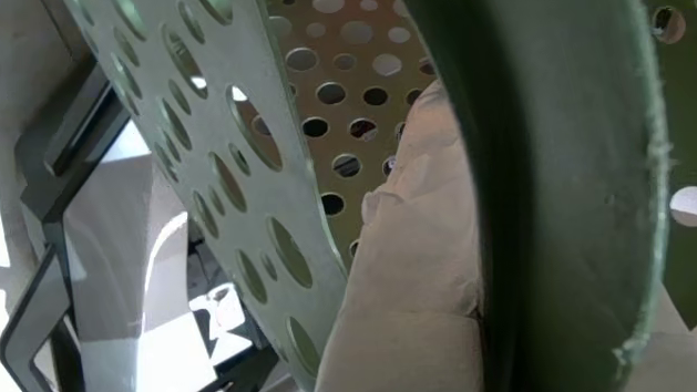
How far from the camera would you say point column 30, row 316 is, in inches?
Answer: 21 in from the camera.
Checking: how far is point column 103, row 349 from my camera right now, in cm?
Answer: 56 cm, roughly.
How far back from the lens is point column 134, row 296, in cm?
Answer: It's 56 cm away.
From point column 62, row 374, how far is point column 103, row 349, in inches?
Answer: Around 2 in, point to point.
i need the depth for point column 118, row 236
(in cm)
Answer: 53 cm.
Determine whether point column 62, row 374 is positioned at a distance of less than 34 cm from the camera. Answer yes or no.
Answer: no
